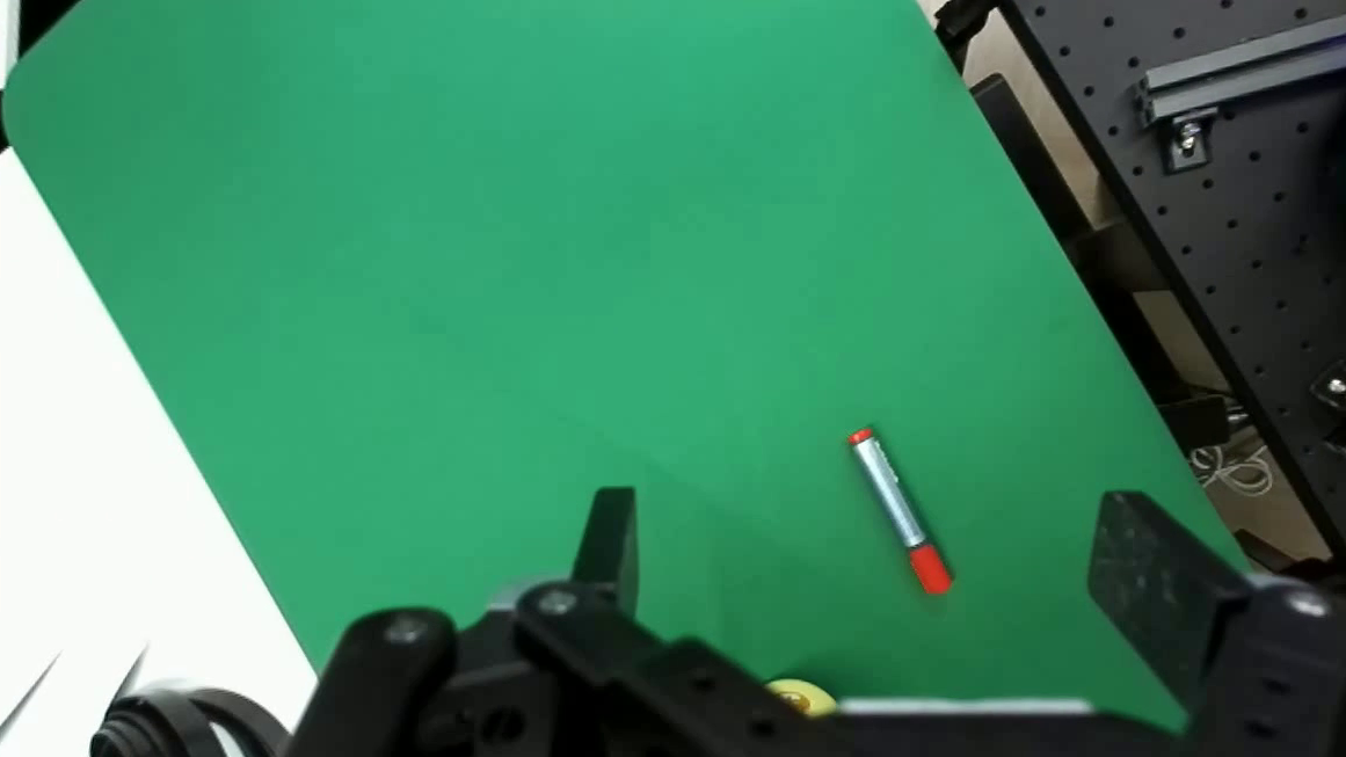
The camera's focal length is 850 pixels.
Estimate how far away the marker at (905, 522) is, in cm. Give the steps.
Actual span ≈ 12.9 cm
Opposite edges: (859, 430), (941, 592)
Span in pixels = √((941 − 859)² + (592 − 430)²) = 182 px
Depth = focal length × actual span ÷ span in pixels = 850 × 12.9 ÷ 182 = 60.2 cm
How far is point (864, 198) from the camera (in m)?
0.595
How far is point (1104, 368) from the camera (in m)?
0.572
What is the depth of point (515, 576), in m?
0.695
